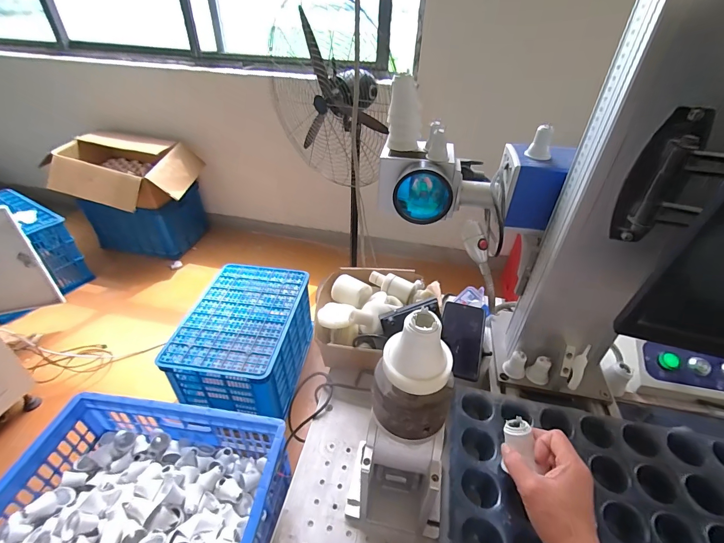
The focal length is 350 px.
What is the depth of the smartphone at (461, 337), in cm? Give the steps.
Edges: (465, 304), (457, 377)
True size parallel to the image plane ≈ 12.6 cm
Size in pixels = √((465 - 457)² + (377 - 304)²) = 73 px
Distance = focal length × true size / size in pixels = 350 × 12.6 / 73 = 60.4 cm
